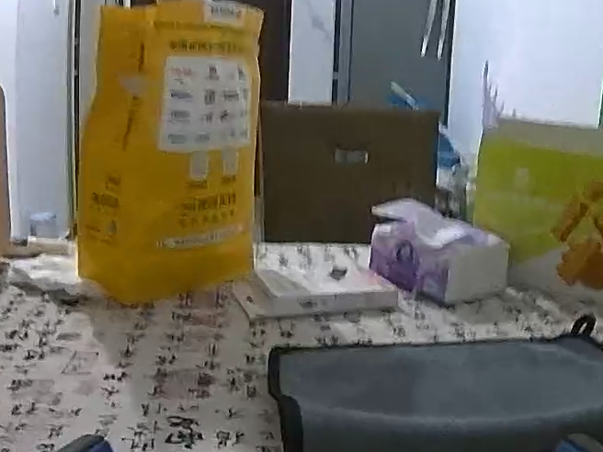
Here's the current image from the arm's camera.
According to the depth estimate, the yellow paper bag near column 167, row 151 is 63.6 cm from the camera.
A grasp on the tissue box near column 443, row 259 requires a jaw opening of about 8.7 cm.
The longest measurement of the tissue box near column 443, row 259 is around 15.9 cm.
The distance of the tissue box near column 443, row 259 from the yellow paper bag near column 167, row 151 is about 29.5 cm.
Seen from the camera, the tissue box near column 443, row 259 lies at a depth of 69.8 cm.
